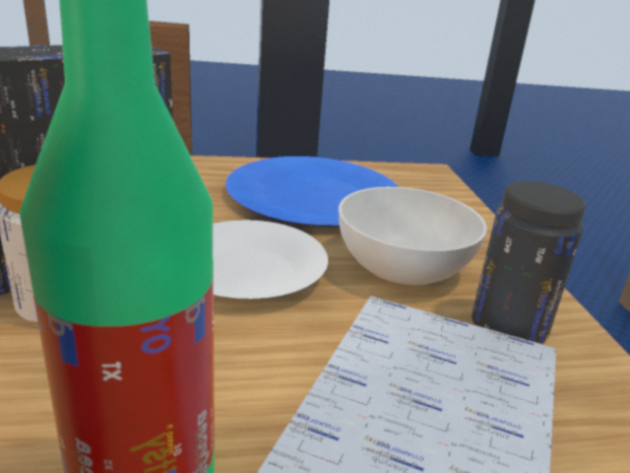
Estimate depth: the plate at (264, 259).
(a) 120.9cm
(b) 28.1cm
(c) 58.3cm
-> c
What's the camera depth reading for the bowl at (409, 229)?
(a) 95.0cm
(b) 63.6cm
-> b
Is pixel (295, 201) nearer than 200cm to the camera or not?
(a) Yes
(b) No
-> a
Could you tell me how far apart the bowl at (409, 229) and the plate at (264, 259) really are?
(a) 29.9cm
(b) 17.0cm
(c) 9.7cm
(d) 5.5cm
-> b
